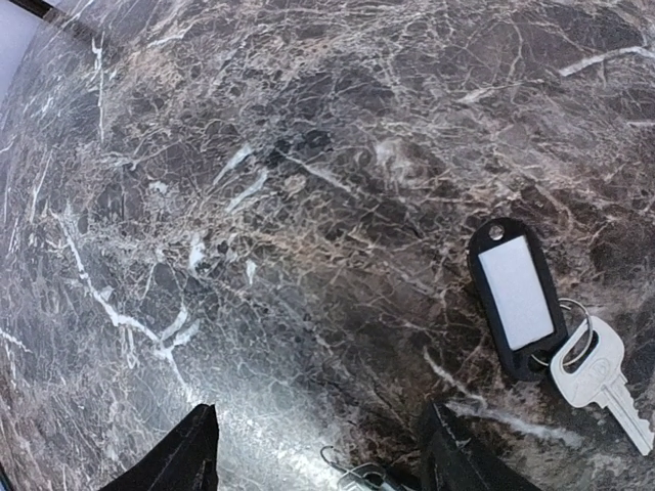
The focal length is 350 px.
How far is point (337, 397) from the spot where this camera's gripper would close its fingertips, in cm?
1.7

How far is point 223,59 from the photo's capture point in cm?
15.9

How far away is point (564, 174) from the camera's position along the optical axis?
89 mm

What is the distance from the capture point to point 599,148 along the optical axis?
8.4 cm

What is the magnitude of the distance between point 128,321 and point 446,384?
150 millimetres

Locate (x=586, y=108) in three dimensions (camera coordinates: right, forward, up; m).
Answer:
(0.089, 0.087, 0.046)

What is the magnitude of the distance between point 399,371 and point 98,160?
0.718 ft

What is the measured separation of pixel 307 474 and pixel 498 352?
7.9 cm

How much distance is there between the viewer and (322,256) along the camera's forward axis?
0.119 meters

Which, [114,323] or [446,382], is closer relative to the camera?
[446,382]

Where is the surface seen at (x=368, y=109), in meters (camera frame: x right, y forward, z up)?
(0.019, 0.120, 0.050)

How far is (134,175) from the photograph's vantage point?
0.573ft

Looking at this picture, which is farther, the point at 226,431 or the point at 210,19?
the point at 210,19

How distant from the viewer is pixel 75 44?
28.7cm

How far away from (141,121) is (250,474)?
0.634ft

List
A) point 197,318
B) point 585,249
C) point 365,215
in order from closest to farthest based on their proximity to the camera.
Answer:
point 585,249 → point 365,215 → point 197,318

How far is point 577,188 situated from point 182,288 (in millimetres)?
155

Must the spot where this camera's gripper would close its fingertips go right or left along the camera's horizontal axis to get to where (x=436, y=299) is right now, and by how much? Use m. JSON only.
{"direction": "right", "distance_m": 0.035}

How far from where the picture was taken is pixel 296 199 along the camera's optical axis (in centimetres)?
12.7

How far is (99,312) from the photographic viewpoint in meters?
0.173

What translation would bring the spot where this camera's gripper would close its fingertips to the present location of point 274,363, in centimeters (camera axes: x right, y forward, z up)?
(-1.6, 2.7, 1.0)

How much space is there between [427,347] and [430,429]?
0.99 inches

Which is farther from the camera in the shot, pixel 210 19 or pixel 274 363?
pixel 210 19

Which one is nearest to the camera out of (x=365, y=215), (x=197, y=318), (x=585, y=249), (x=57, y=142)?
(x=585, y=249)

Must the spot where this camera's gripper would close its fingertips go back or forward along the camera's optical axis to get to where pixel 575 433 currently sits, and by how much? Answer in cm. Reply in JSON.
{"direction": "back", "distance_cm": 1.8}

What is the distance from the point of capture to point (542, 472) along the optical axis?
0.077m

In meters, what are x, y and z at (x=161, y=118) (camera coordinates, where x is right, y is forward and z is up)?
(-0.087, 0.173, 0.071)
